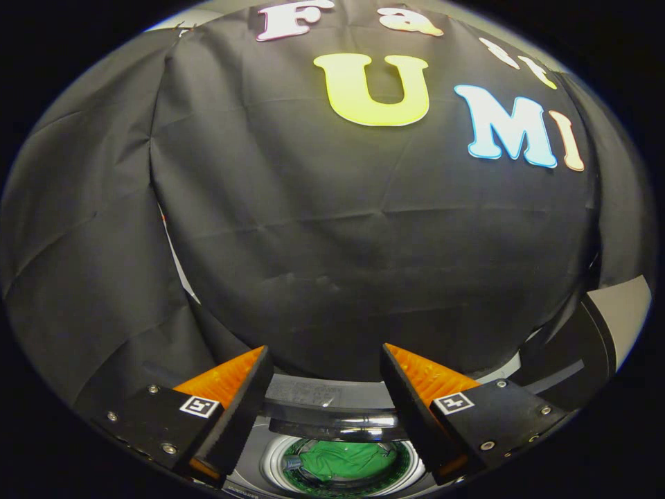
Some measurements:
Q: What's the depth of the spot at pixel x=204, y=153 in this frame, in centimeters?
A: About 45.3 centimeters
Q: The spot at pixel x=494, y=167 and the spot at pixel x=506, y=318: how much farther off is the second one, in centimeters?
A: About 19.3 centimeters
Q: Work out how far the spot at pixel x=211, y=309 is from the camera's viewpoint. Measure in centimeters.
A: About 61.3 centimeters
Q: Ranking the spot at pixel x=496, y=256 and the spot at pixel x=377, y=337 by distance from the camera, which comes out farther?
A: The spot at pixel x=377, y=337
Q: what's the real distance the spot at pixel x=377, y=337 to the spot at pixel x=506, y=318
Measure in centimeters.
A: About 57.1 centimeters
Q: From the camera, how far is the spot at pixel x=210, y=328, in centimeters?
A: About 59.4 centimeters
